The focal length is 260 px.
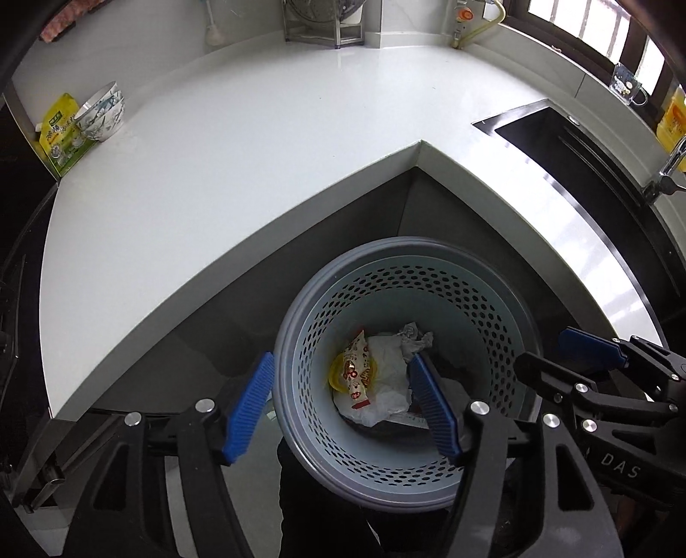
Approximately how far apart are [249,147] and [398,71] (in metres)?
0.300

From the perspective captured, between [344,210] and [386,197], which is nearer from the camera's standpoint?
[344,210]

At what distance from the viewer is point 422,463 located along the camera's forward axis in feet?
0.811

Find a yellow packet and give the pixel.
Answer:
(58,128)

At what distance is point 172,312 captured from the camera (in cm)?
17.4

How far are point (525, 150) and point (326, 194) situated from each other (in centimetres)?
25.9

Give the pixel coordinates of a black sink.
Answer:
(579, 145)

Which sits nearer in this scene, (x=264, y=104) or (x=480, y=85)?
(x=264, y=104)

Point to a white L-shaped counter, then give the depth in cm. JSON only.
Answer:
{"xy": [257, 151], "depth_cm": 22.2}

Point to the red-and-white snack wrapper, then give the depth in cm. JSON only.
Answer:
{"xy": [358, 365], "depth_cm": 38.1}

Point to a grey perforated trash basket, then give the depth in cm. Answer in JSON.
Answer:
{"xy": [300, 310], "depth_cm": 22.9}

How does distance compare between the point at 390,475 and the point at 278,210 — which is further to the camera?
the point at 390,475

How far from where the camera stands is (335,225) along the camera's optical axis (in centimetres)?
26.4

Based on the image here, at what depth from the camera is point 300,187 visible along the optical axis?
198mm

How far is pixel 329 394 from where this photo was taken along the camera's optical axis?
39.6 centimetres

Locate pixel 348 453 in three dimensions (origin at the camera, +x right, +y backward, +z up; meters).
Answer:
(0.007, -0.254, -0.185)

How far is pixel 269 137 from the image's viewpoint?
23.1cm

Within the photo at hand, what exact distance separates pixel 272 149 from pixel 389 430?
405 millimetres

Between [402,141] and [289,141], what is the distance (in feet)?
0.364

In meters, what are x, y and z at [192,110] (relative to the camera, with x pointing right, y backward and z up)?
(-0.230, -0.286, 0.272)

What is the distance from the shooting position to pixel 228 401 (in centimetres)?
7.9

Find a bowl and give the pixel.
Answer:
(100, 114)

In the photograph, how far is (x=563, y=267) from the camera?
17.3 cm
